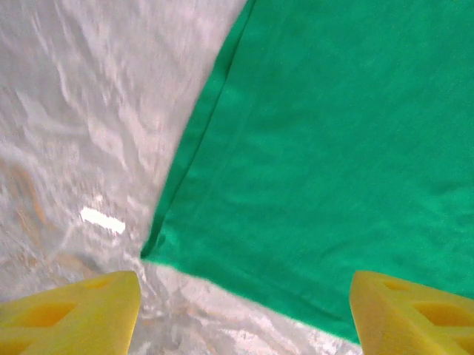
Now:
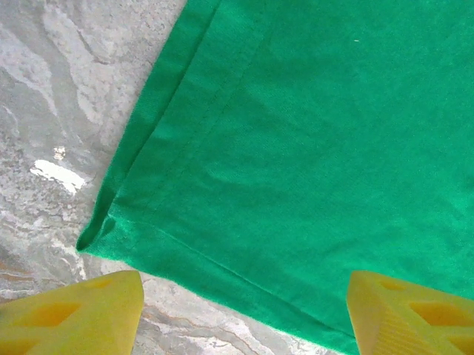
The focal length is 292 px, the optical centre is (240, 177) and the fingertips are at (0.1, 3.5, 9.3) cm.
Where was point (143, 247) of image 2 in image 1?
[185, 255]
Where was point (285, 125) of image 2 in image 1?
[277, 159]
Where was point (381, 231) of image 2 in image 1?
[368, 232]
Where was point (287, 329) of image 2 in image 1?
[301, 319]
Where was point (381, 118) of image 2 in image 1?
[349, 147]
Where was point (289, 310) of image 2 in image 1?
[301, 303]
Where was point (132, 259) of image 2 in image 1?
[177, 264]
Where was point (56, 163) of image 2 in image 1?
[126, 200]
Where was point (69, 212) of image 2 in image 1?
[134, 233]
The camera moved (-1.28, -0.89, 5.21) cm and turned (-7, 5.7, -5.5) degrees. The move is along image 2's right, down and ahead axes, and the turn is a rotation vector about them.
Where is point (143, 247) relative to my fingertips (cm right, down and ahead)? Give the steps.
Match in image 1: (185, 255)
Lens distortion: small
Without the rotation = (185, 255) rotated by (7, -5.7, 5.5) degrees = (150, 212)
Disparity in y = 212 - 247 = -35 px
Pixels from centre = 212 - 177 = 35 px
Depth = (focal length * move down - pixels from centre * move ahead) / disparity = (292 * (-0.89) - 35 * 5.21) / (-35) = (-259.88 - 182.35) / (-35) = -442.23 / (-35) = 12.6 cm
Right of the camera = (x - centre x) * depth / focal length = (143 - 240) * 12.6 / 292 = -4.2 cm
Down from the camera = (y - centre y) * depth / focal length = (247 - 177) * 12.6 / 292 = 3.0 cm
Offset = (right, down, depth) - fingertips = (-4.2, 3.0, 12.6) - (0.1, 3.5, 9.3) = (-4.3, -0.5, 3.3) cm
Between the fingers? no
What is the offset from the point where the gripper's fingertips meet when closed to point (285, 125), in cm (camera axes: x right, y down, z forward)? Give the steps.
Match in image 1: (277, 159)
Lens distortion: small
Without the rotation = (277, 159) rotated by (7, -5.7, 5.5) degrees = (251, 125)
Disparity in x = 251 - 285 = -34 px
Pixels from centre = 251 - 240 = 11 px
Depth = (focal length * move right - pixels from centre * move ahead) / disparity = (292 * (-1.28) - 11 * 5.21) / (-34) = (-373.76 - 57.31) / (-34) = -431.07 / (-34) = 12.7 cm
Right of the camera = (x - centre x) * depth / focal length = (285 - 240) * 12.7 / 292 = 2.0 cm
Down from the camera = (y - centre y) * depth / focal length = (125 - 177) * 12.7 / 292 = -2.3 cm
Offset = (right, down, depth) - fingertips = (2.0, -2.3, 12.7) - (0.1, 3.5, 9.3) = (1.9, -5.8, 3.4) cm
Between the fingers? no
